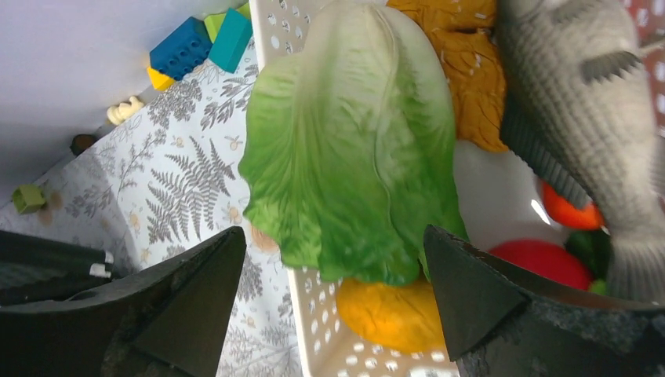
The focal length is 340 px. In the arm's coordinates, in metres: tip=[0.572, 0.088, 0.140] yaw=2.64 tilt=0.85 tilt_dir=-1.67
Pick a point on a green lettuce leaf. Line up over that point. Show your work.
Green lettuce leaf: at (353, 141)
Going straight down, the gripper lands at: (359, 221)
Error right in the image: about -0.002 m
Error up in the image: about 0.041 m
Image right, in the arm's axes = (cos(yaw), sin(yaw)) = (cos(2.64), sin(2.64)) = (-0.877, 0.481)
Image up, in the arm's axes = (-sin(yaw), cos(yaw)) = (-0.481, -0.877)
Move = error right * image right + error up * image up = -0.002 * (-0.877, 0.481) + 0.041 * (-0.481, -0.877) = (-0.018, -0.037) m
Goal = tip + move = (0.572, 0.088) + (-0.018, -0.037) = (0.554, 0.051) m
Length of the move = sqrt((-0.018)^2 + (-0.037)^2) = 0.041 m
Lined up already (within 0.02 m)? 0.041 >= 0.02, so no
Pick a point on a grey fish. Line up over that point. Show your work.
Grey fish: at (581, 102)
Going straight down, the gripper lands at: (359, 221)
Error right in the image: about 0.099 m
Error up in the image: about 0.059 m
Image right, in the arm's axes = (cos(yaw), sin(yaw)) = (cos(2.64), sin(2.64)) = (-0.877, 0.481)
Image up, in the arm's axes = (-sin(yaw), cos(yaw)) = (-0.481, -0.877)
Move = error right * image right + error up * image up = 0.099 * (-0.877, 0.481) + 0.059 * (-0.481, -0.877) = (-0.115, -0.004) m
Goal = tip + move = (0.572, 0.088) + (-0.115, -0.004) = (0.457, 0.084) m
Length of the move = sqrt((-0.115)^2 + (-0.004)^2) = 0.115 m
Lined up already (within 0.02 m)? 0.115 >= 0.02, so no
